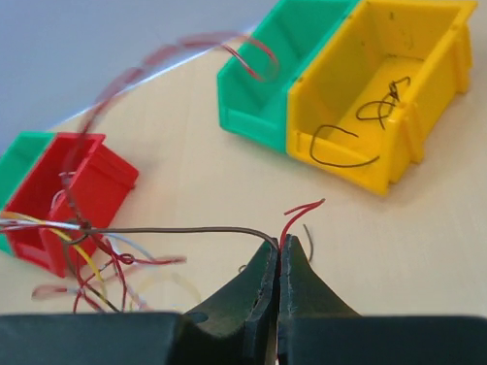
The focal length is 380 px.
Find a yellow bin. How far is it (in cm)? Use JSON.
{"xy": [368, 100], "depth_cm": 42.3}
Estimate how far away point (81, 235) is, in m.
0.48
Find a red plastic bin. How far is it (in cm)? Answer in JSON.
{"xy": [103, 180], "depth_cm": 49.7}
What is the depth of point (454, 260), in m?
0.30
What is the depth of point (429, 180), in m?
0.35
